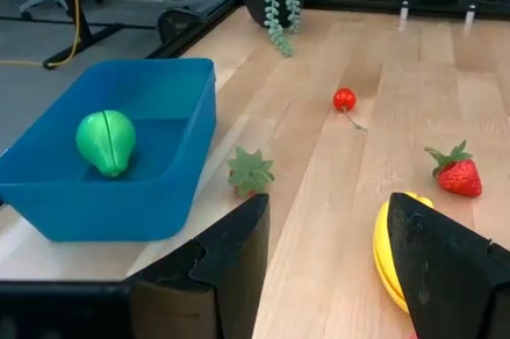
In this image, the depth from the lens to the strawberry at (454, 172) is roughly 300 millimeters.
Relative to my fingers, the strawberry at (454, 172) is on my right.
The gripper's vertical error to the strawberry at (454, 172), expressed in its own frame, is 68 millimeters down.
